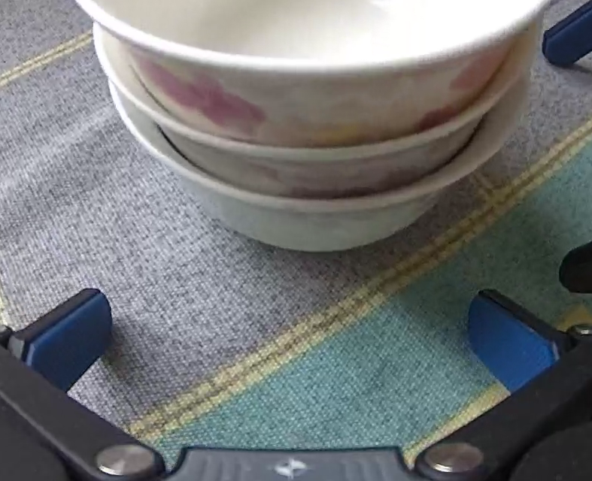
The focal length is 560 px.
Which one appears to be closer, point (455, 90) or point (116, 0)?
point (455, 90)

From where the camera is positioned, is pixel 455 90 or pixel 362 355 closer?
pixel 455 90

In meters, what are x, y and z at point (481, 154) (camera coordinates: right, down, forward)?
(0.040, -0.018, 0.115)

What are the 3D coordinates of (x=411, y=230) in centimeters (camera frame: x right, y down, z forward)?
(3.5, -0.3, 16.9)

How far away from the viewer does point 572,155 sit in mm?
184

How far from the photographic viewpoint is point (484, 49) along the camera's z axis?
0.080 meters

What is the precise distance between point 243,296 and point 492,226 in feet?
0.262

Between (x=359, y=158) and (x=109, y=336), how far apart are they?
0.086 metres

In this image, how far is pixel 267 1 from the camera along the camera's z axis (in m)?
0.155

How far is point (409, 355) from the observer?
15.0cm

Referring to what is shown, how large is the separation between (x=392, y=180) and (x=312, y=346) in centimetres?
6.0

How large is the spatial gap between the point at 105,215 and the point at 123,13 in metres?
0.074

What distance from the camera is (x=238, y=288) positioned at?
0.521 feet

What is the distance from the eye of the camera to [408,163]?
0.347 feet

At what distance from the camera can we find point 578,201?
6.84 inches

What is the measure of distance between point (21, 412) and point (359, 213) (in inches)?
2.97

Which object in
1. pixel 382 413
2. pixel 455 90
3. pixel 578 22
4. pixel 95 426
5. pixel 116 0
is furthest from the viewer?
pixel 578 22

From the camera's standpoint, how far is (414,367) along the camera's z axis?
0.149m

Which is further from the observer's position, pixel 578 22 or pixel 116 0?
pixel 578 22

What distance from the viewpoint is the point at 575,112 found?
7.62 inches

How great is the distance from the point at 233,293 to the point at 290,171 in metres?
0.063

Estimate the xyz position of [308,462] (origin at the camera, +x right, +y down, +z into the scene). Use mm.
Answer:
(1, 25, 61)

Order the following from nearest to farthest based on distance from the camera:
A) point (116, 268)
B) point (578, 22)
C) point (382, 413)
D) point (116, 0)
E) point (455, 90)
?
1. point (455, 90)
2. point (116, 0)
3. point (382, 413)
4. point (116, 268)
5. point (578, 22)
